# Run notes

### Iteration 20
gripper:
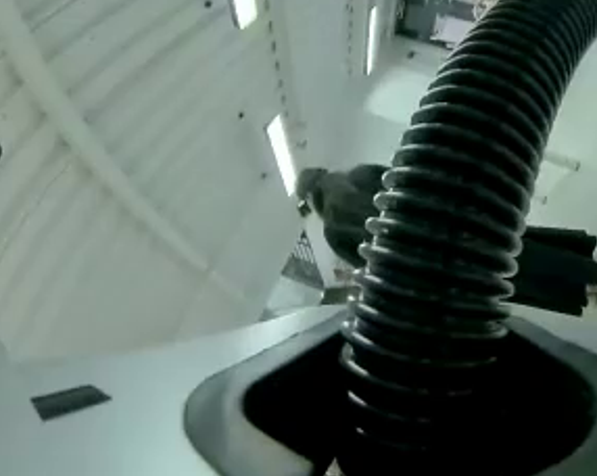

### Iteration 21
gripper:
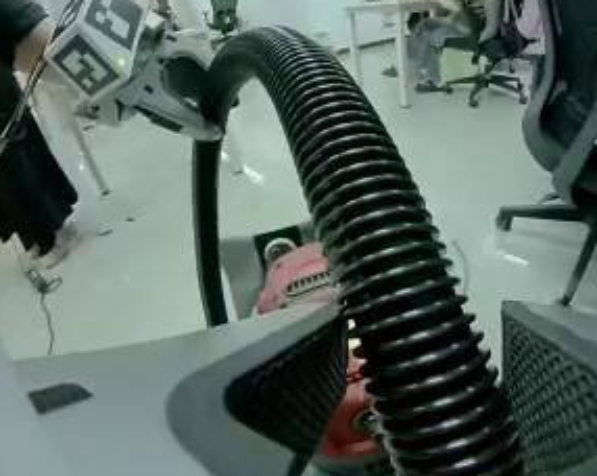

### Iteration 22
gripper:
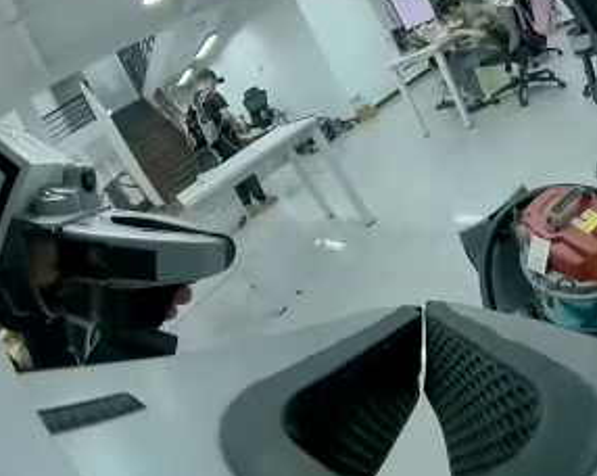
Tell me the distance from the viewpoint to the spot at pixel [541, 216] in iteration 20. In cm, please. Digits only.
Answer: 198
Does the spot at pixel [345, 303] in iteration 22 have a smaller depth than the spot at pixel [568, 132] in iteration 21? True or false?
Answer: False
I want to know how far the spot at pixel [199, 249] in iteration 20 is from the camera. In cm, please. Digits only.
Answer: 348
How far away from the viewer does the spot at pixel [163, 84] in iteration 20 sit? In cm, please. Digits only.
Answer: 224
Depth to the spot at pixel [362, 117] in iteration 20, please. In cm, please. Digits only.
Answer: 510
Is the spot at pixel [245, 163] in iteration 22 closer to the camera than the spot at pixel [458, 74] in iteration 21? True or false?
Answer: True
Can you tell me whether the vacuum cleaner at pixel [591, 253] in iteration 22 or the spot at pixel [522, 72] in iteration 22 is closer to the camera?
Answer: vacuum cleaner at pixel [591, 253] in iteration 22
